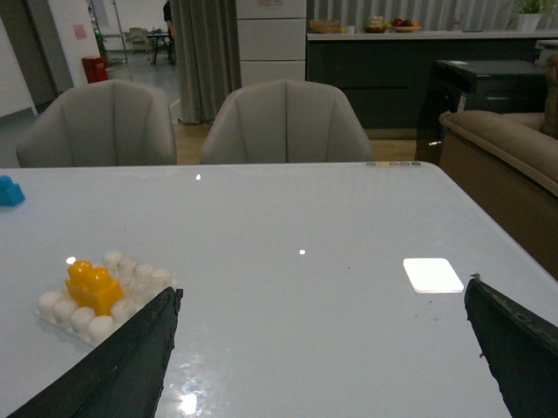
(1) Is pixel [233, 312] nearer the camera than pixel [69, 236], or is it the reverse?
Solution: pixel [233, 312]
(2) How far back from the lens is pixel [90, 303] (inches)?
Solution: 16.3
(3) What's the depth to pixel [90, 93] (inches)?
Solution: 37.7
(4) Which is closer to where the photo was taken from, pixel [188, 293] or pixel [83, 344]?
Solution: pixel [83, 344]
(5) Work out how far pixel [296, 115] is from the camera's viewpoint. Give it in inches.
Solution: 38.1
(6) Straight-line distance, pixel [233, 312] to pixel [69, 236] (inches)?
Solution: 14.2
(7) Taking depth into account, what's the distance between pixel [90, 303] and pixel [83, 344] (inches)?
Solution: 1.9
